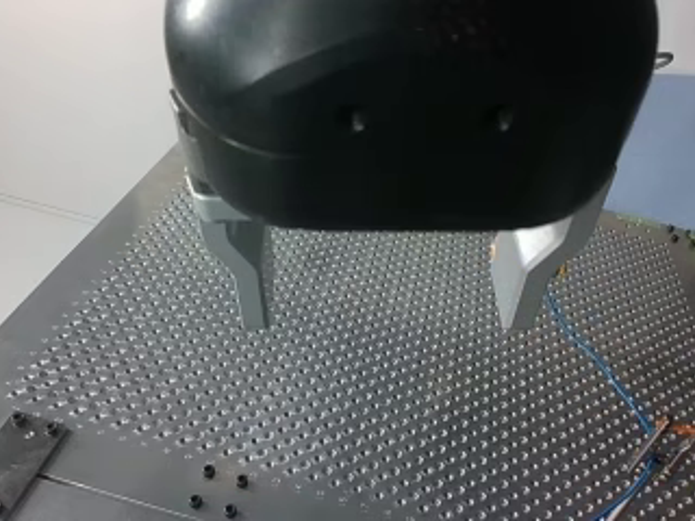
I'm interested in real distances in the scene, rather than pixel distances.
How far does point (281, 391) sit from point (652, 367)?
1.464ft

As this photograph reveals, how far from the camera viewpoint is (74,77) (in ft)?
5.426

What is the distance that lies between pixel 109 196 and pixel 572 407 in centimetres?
150.4

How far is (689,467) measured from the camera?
66.7 cm

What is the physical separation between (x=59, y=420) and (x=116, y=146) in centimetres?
130.4

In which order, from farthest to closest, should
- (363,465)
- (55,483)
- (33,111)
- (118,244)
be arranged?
(33,111)
(118,244)
(363,465)
(55,483)

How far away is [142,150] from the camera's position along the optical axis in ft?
5.708

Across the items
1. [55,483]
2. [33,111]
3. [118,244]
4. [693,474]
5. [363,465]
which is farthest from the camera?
[33,111]

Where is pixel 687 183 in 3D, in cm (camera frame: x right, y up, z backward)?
(60.4, 13.7, -119.2)

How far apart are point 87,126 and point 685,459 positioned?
1.573m

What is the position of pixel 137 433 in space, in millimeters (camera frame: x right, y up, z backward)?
(-186, -154, -581)

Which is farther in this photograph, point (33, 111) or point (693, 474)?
point (33, 111)

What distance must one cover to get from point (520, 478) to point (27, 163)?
169.4cm

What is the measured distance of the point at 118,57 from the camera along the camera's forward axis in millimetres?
1597

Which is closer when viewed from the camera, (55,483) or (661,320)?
(55,483)

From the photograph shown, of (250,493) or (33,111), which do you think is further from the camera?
(33,111)

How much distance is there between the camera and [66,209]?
1918 millimetres

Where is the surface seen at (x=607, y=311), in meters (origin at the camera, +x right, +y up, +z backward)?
(0.335, -0.066, -0.858)

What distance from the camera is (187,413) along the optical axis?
60.9 cm

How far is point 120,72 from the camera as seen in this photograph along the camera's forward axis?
1619mm

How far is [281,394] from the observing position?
0.649 meters

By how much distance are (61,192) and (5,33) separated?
1.456ft

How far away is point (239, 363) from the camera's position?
0.672 m
